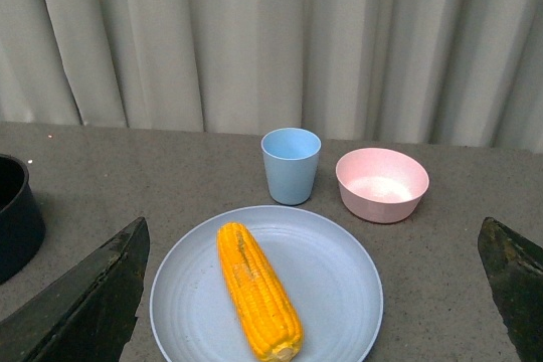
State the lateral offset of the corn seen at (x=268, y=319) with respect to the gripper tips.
Around 0.5 inches left.
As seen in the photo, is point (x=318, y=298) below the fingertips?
Yes.
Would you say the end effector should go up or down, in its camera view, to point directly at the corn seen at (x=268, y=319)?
Needs to go down.
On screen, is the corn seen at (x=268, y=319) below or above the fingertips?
In the photo, the corn seen at (x=268, y=319) is below the fingertips.
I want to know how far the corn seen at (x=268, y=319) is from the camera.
It's about 13.1 inches away.
